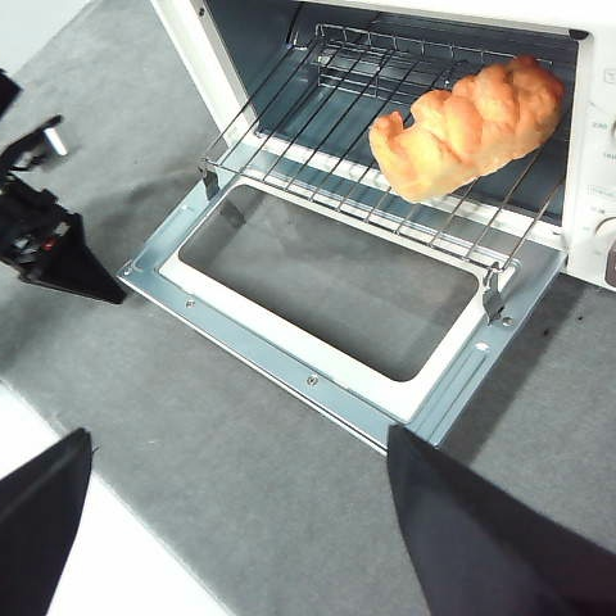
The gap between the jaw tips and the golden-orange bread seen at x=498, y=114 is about 278 mm.
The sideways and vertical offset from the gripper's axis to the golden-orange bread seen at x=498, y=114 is 144 mm to the right and 55 mm up.
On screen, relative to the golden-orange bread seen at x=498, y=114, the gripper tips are lower.
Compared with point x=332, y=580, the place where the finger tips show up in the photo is higher.
